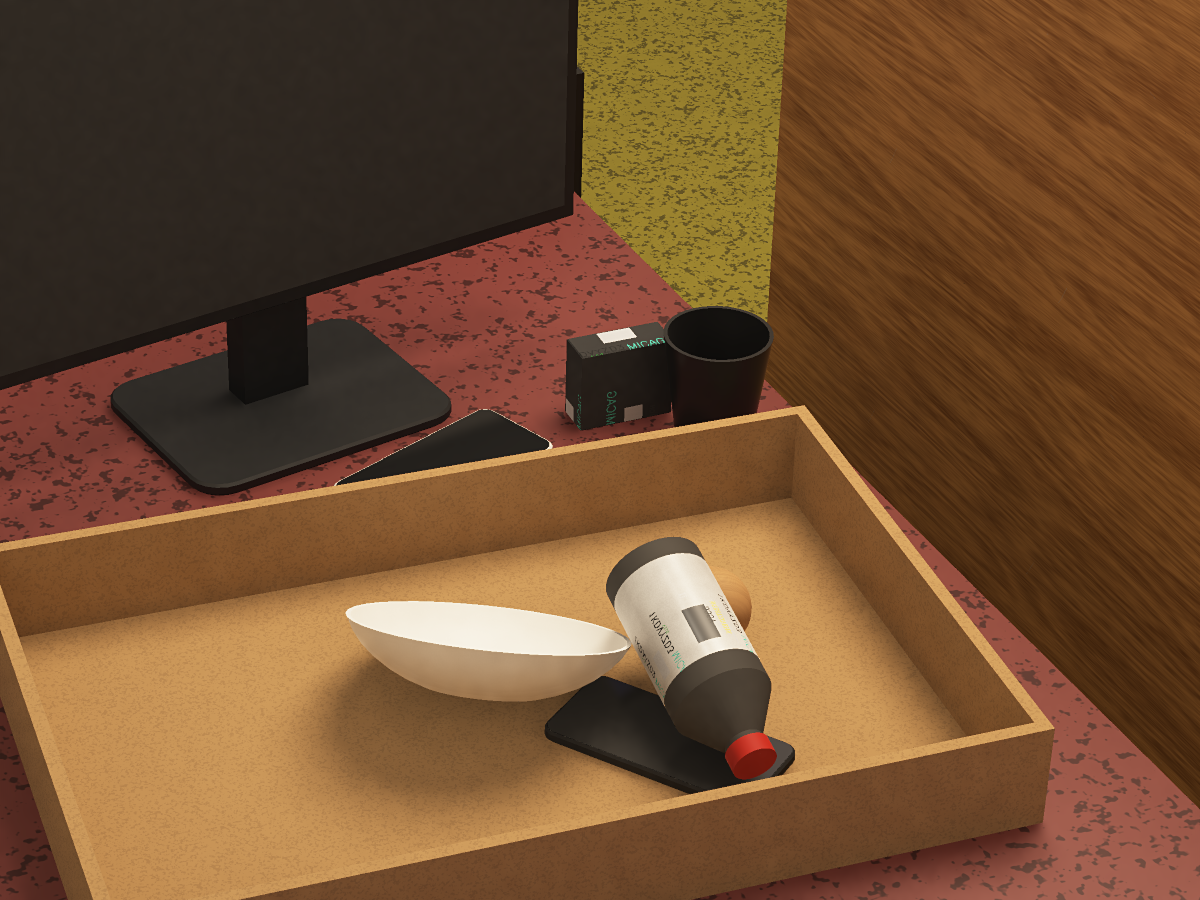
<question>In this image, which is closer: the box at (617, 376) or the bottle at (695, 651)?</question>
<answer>Measured from the camera, the closer of the box at (617, 376) and the bottle at (695, 651) is the bottle.</answer>
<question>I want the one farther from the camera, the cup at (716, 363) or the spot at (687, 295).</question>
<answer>Of the cup at (716, 363) and the spot at (687, 295), the one with the larger depth is the spot at (687, 295).</answer>
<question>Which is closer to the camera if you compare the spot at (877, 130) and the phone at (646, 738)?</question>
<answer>Of the spot at (877, 130) and the phone at (646, 738), nearest the camera position is the phone at (646, 738).</answer>
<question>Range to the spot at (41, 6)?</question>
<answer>The depth at the spot at (41, 6) is 7.0 feet.</answer>
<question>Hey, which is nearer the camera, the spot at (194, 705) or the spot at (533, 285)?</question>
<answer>Of the spot at (194, 705) and the spot at (533, 285), the camera is closer to the spot at (194, 705).</answer>
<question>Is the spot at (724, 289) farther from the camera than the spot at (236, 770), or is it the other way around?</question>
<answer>Of the spot at (724, 289) and the spot at (236, 770), the one with the larger depth is the spot at (724, 289).</answer>
